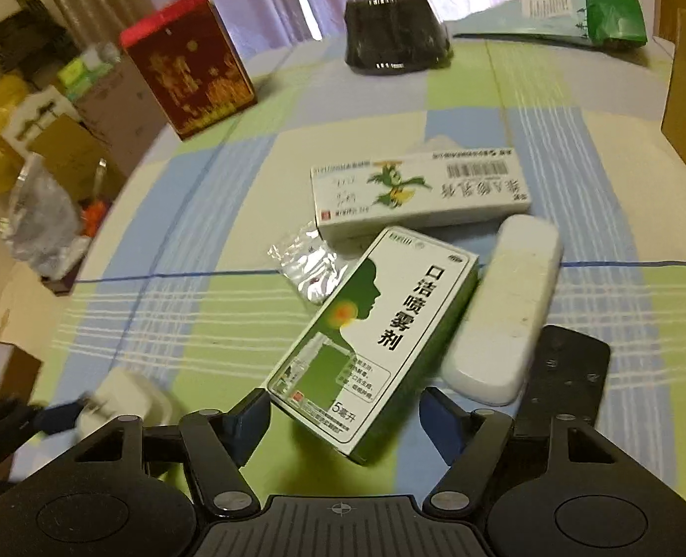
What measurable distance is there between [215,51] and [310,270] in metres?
0.295

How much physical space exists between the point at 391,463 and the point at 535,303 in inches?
4.12

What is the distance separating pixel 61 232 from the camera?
0.806 metres

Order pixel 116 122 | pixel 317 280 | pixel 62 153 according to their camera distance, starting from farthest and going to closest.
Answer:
1. pixel 116 122
2. pixel 62 153
3. pixel 317 280

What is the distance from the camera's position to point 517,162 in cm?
19.8

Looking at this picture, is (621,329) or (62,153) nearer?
(621,329)

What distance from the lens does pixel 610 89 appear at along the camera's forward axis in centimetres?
27.0

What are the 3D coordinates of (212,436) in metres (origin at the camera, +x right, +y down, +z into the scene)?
(-0.031, 0.037, 0.079)

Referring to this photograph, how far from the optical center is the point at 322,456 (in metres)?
0.165

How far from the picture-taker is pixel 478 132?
27.1cm

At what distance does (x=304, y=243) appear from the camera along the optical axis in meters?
0.235

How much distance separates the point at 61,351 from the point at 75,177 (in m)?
0.901

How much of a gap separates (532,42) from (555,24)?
45mm

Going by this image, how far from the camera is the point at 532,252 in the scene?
18.2cm

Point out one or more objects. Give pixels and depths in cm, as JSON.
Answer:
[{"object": "white medicine box", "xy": [420, 195], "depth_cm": 19.7}, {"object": "white remote", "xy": [505, 309], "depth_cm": 16.9}, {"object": "plastic packet", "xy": [306, 265], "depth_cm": 22.7}, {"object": "adapter", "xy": [127, 399], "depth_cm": 17.7}, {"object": "green-and-white spray box", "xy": [371, 329], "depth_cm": 16.7}, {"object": "red gift box", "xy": [188, 62], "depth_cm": 33.3}]

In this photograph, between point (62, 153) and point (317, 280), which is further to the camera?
point (62, 153)

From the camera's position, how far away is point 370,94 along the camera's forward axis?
13.67 inches

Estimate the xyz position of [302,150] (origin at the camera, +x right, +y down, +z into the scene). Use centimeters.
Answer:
(-3.6, -11.6, 31.8)
